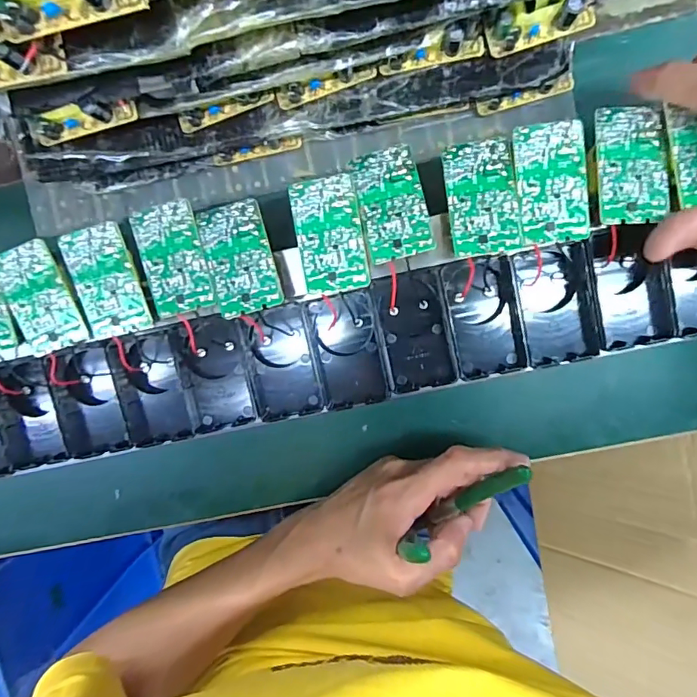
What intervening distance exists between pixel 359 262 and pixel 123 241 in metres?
0.139

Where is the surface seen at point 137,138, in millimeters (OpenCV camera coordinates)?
(-139, -139, 322)

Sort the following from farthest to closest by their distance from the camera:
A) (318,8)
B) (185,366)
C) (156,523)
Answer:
(156,523)
(185,366)
(318,8)

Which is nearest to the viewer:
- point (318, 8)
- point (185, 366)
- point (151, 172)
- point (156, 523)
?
point (318, 8)

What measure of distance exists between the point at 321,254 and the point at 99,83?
150 millimetres

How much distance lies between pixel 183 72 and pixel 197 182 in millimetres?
100

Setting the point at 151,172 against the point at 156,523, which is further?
the point at 156,523

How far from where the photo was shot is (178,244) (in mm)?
286

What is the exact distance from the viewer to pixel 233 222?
0.283 meters

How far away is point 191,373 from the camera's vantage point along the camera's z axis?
0.318 metres

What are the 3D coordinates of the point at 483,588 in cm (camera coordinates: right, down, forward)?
(31.9, 56.9, 115.5)

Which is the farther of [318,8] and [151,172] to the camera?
[151,172]

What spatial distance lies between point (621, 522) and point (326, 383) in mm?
363

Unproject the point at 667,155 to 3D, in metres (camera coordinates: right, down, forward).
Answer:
(0.171, -0.104, 0.262)

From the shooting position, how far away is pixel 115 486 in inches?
15.72

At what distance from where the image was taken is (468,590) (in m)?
1.161

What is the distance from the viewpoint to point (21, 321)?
296 millimetres

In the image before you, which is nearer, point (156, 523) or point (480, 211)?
point (480, 211)

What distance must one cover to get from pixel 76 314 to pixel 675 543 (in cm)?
52.1

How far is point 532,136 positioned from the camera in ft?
0.868

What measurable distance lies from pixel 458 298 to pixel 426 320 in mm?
25

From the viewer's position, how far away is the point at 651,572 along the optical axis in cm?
46.3

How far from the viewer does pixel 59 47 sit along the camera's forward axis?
232mm
